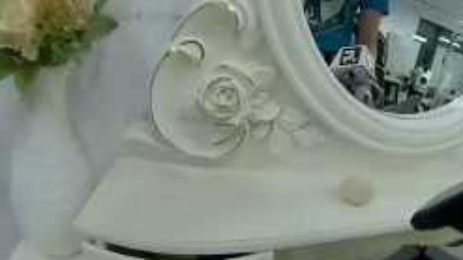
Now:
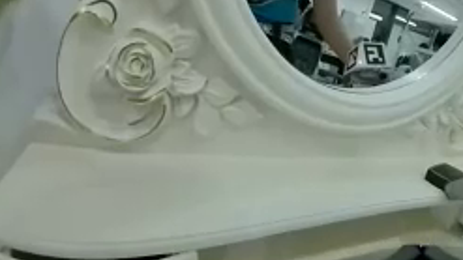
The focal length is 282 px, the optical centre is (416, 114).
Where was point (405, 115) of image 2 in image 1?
[453, 138]
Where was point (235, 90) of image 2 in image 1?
[305, 117]
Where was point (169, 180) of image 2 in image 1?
[248, 192]
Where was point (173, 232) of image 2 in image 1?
[252, 235]
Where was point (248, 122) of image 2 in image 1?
[314, 144]
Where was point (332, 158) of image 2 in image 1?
[386, 176]
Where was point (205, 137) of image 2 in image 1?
[278, 156]
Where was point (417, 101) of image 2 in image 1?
out of view
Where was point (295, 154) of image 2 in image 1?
[353, 172]
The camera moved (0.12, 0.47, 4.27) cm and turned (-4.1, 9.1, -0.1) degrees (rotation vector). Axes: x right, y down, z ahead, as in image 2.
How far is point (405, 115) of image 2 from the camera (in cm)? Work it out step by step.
Same point in image 1: (453, 138)
Lens distortion: small
Corrected for the turn = (453, 138) rotated by (4.1, -9.1, 0.1) degrees = (408, 118)
Shift in x = 408 − 405 = 3 px, too small to triangulate
Depth ≈ 43.7 cm
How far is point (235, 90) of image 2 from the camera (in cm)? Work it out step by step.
Same point in image 1: (305, 117)
Lens distortion: too large to triangulate
Depth ≈ 27.6 cm
